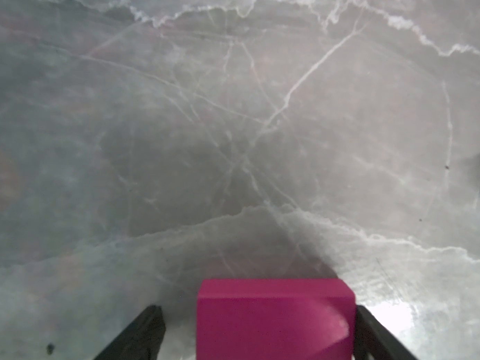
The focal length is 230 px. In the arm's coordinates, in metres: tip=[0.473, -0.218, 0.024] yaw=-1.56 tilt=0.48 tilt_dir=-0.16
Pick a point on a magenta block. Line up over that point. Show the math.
Magenta block: pixel (273, 325)
Going straight down, the gripper lands at: (263, 316)
Offset right in the picture ≈ 0.002 m
Offset up in the picture ≈ 0.003 m
Picture right, in the arm's axes = (cos(yaw), sin(yaw)) = (cos(-1.56), sin(-1.56)) = (0.011, -1.000)
Picture up, in the arm's axes = (-sin(yaw), cos(yaw)) = (1.000, 0.011)
Move = offset right × picture right + offset up × picture up = 0.002 × (0.011, -1.000) + 0.003 × (1.000, 0.011) = (0.003, -0.002) m
New position = tip + move = (0.473, -0.218) + (0.003, -0.002) = (0.476, -0.220) m
Length of the move = √(0.003² + (-0.002)²) = 0.004 m
Lined up before the move (within 0.02 m)? 0.004 < 0.02, so yes
